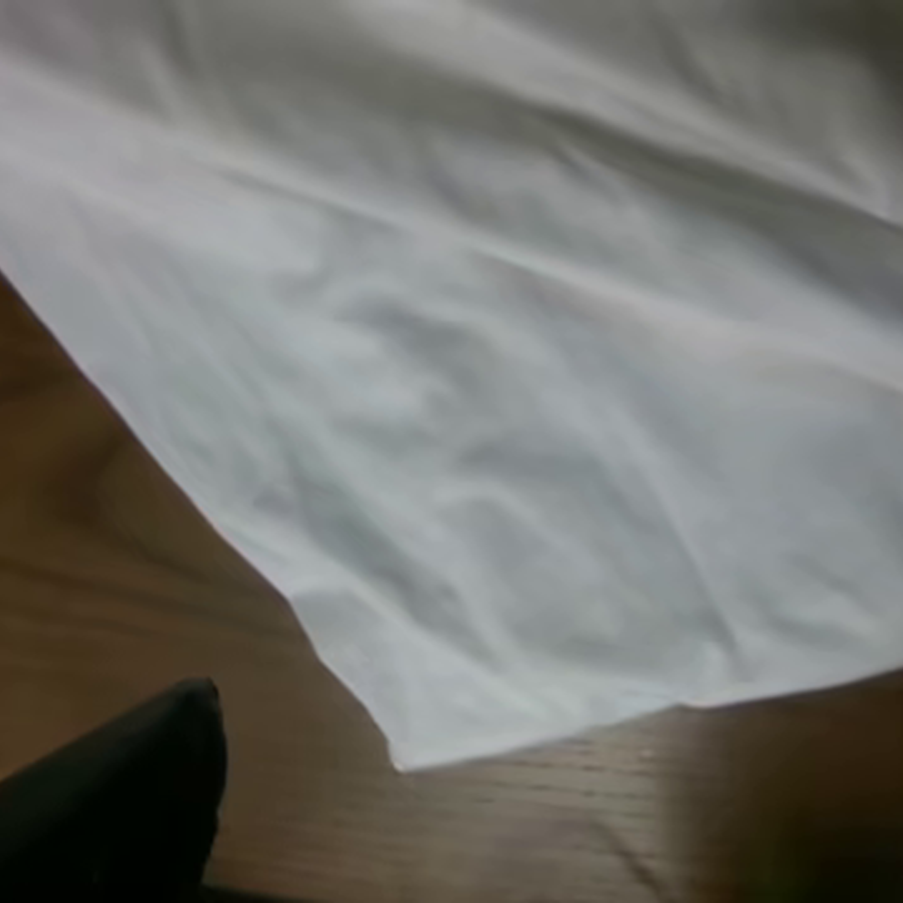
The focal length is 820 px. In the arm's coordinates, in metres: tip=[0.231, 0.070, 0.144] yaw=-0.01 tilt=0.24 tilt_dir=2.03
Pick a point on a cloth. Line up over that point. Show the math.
Cloth: pixel (701, 377)
Where the gripper would land: (627, 447)
Offset right in the picture ≈ 0.022 m
Offset up in the picture ≈ 0.023 m
Picture right, in the arm's axes = (cos(yaw), sin(yaw)) = (cos(-0.01), sin(-0.01)) = (1.000, -0.010)
Picture up, in the arm's axes = (-sin(yaw), cos(yaw)) = (0.010, 1.000)
Move = offset right * picture right + offset up * picture up = 0.022 * (1.000, -0.010) + 0.023 * (0.010, 1.000) = (0.022, 0.023) m
Goal = tip + move = (0.231, 0.070) + (0.022, 0.023) = (0.253, 0.093) m
Length of the move = sqrt(0.022^2 + 0.023^2) = 0.032 m
Lined up already (within 0.02 m)? 0.032 >= 0.02, so no
